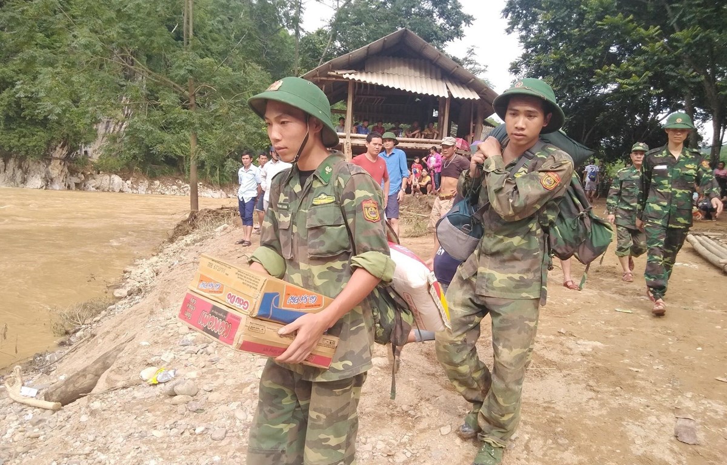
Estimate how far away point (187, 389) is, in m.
3.295
